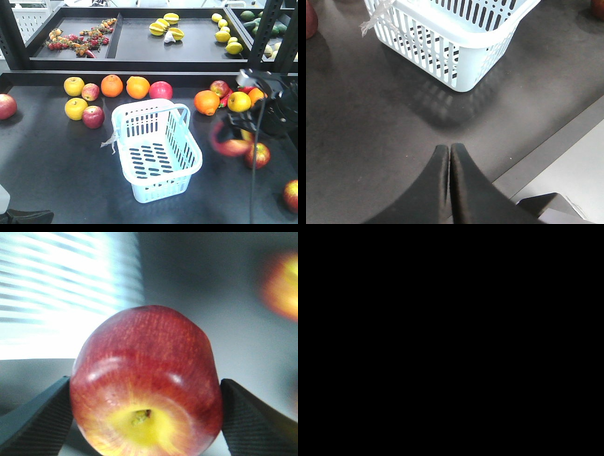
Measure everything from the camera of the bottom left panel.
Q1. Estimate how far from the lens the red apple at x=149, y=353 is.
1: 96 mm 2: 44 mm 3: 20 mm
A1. 1

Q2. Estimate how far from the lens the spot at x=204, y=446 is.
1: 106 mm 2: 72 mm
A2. 1

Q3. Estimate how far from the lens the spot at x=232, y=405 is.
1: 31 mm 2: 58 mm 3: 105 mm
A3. 3

